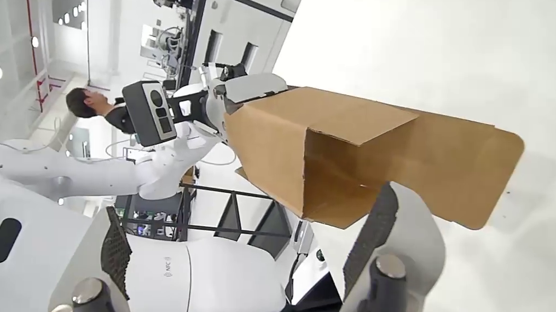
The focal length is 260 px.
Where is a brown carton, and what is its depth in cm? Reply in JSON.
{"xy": [442, 157], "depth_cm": 18.2}
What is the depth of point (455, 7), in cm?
28.0
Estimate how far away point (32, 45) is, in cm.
499.2
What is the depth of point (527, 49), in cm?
21.1
